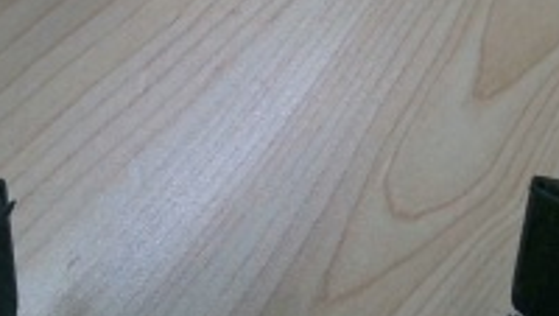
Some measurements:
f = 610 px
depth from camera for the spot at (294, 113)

16 centimetres or so.

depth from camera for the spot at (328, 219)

15 centimetres or so.

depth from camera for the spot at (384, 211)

15 centimetres or so.

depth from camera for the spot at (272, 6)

17 centimetres or so.

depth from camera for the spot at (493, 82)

17 centimetres or so.

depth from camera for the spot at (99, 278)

13 centimetres or so.

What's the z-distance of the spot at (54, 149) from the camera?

14 centimetres.

